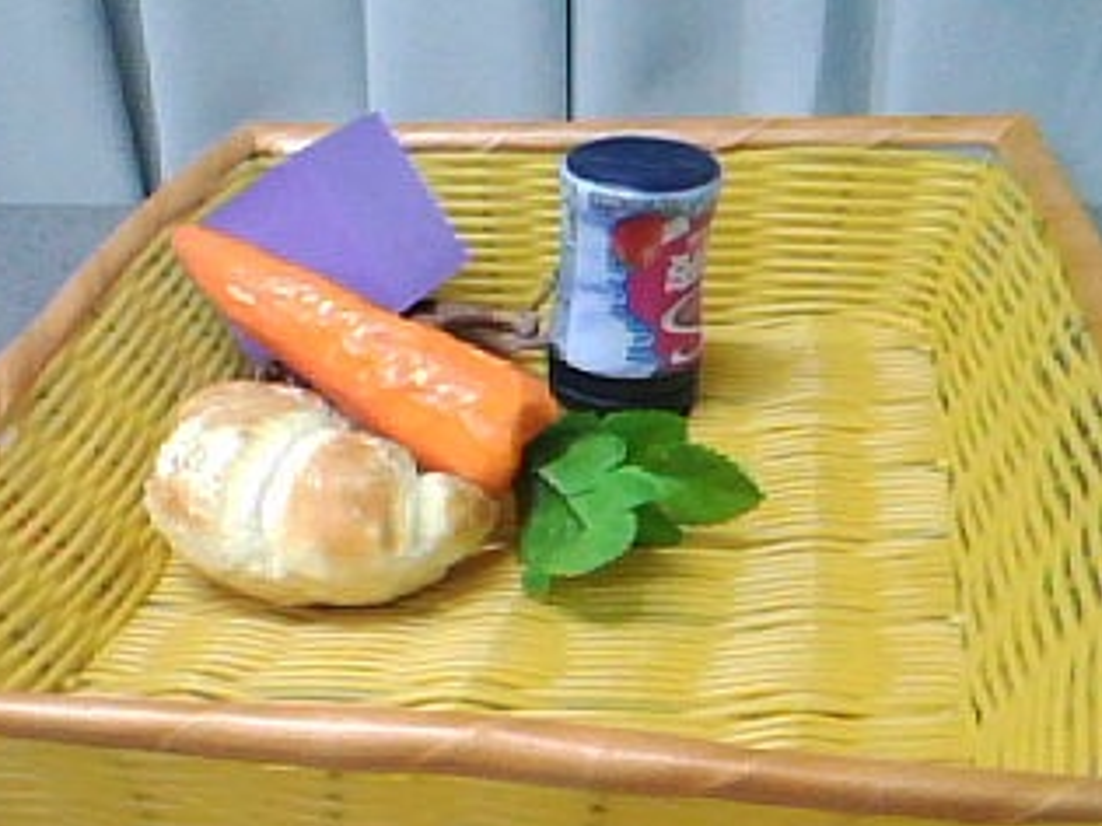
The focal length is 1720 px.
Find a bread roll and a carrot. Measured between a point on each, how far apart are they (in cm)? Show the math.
Bread roll: at (302, 509), depth ~ 42.5 cm
Carrot: at (404, 376), depth ~ 47.5 cm
Difference across the image ~ 4.6 cm
Depth difference = 47.5 - 42.5 = 5.0 cm
Total distance = sqrt(difference across the image**2 + depth difference**2) = sqrt(4.6**2 + 5.0**2) = 6.8 cm
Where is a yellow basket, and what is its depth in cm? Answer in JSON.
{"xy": [970, 663], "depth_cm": 40.9}
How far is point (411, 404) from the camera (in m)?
0.472
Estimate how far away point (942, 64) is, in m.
0.688
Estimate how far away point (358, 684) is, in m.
0.424
